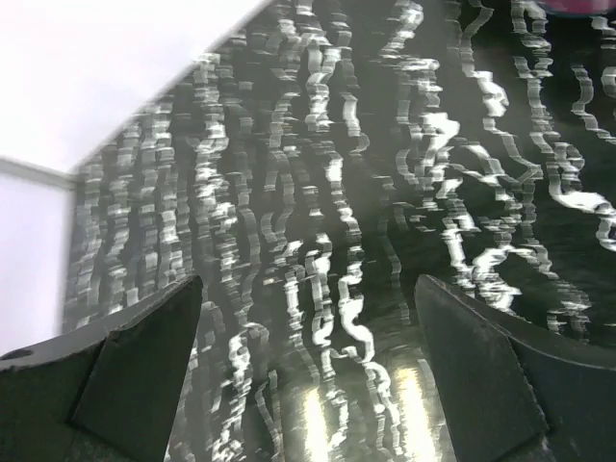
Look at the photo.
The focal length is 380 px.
### Less than 3 centimetres from the camera: is that where the spot at (556, 417) is? Yes or no?
no

### the depth at the spot at (26, 34) (cm)?
58.4

### Please report the distance between the lens and the spot at (155, 171). Give it in cm.
69.5

### camera to the spot at (186, 272) distance pls
Give it in cm.
57.1

